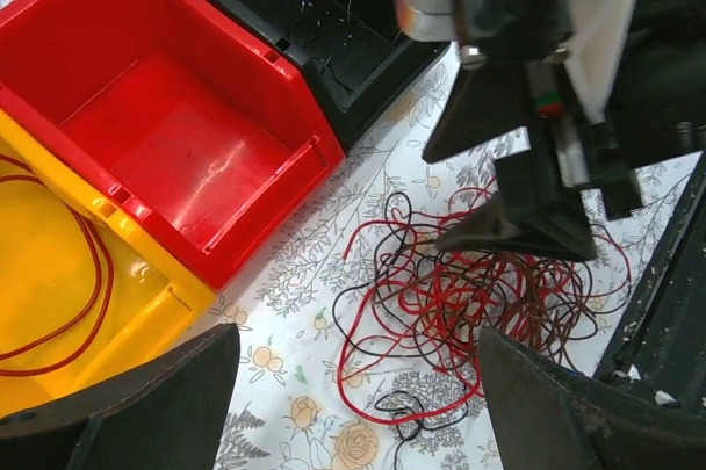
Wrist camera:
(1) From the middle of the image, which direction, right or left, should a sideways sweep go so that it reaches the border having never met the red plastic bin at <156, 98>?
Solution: right
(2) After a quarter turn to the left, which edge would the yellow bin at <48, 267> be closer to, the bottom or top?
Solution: bottom
